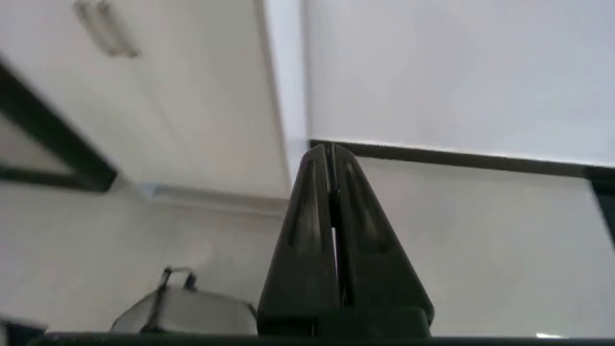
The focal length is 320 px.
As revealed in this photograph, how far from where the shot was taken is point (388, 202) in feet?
3.619

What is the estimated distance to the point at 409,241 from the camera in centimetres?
105.0
